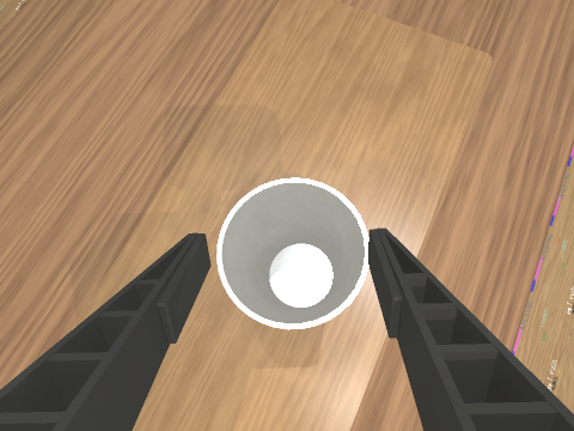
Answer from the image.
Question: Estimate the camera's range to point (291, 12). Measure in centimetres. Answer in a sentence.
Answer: Along the camera's viewing axis, point (291, 12) is 39.6 centimetres out.

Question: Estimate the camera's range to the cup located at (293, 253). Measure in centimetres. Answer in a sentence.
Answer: Along the camera's viewing axis, the cup located at (293, 253) is 31.1 centimetres out.

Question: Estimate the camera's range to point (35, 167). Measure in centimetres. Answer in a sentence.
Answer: Along the camera's viewing axis, point (35, 167) is 36.4 centimetres out.

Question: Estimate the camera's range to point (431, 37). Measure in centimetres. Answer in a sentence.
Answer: Along the camera's viewing axis, point (431, 37) is 37.2 centimetres out.

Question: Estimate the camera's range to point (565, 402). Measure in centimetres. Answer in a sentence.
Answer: Along the camera's viewing axis, point (565, 402) is 88.9 centimetres out.

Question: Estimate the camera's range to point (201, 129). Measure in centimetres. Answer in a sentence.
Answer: Along the camera's viewing axis, point (201, 129) is 36.0 centimetres out.

